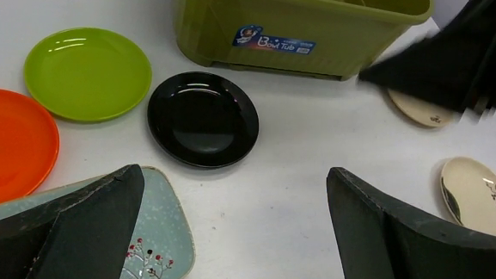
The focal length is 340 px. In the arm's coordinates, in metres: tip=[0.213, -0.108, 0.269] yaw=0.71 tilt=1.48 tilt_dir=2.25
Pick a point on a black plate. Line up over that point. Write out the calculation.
Black plate: at (203, 119)
Going straight down, the gripper lands at: (162, 277)
Gap right in the picture ≈ 0.027 m
Gap up in the picture ≈ 0.206 m
Picture right, in the arm's axes = (cos(yaw), sin(yaw)) = (cos(0.71), sin(0.71)) = (0.758, 0.652)
Picture up, in the arm's axes = (-sin(yaw), cos(yaw)) = (-0.652, 0.758)
Move = gap right × picture right + gap up × picture up = 0.027 × (0.758, 0.652) + 0.206 × (-0.652, 0.758) = (-0.114, 0.174) m
Goal = tip + move = (0.213, -0.108) + (-0.114, 0.174) = (0.099, 0.066) m
Distance to move = √((-0.114)² + 0.174²) = 0.208 m
Lined up to begin with (within 0.02 m)? 0.208 ≥ 0.02, so no
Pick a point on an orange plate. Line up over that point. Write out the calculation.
Orange plate: at (17, 134)
Going straight down, the gripper lands at: (162, 277)
Gap right in the picture ≈ -0.180 m
Gap up in the picture ≈ 0.140 m
Picture right, in the arm's axes = (cos(yaw), sin(yaw)) = (cos(0.71), sin(0.71)) = (0.758, 0.652)
Picture up, in the arm's axes = (-sin(yaw), cos(yaw)) = (-0.652, 0.758)
Move = gap right × picture right + gap up × picture up = -0.180 × (0.758, 0.652) + 0.140 × (-0.652, 0.758) = (-0.228, -0.011) m
Goal = tip + move = (0.213, -0.108) + (-0.228, -0.011) = (-0.015, -0.119) m
Distance to move = √((-0.228)² + (-0.011)²) = 0.228 m
Lined up to begin with (within 0.02 m)? 0.228 ≥ 0.02, so no
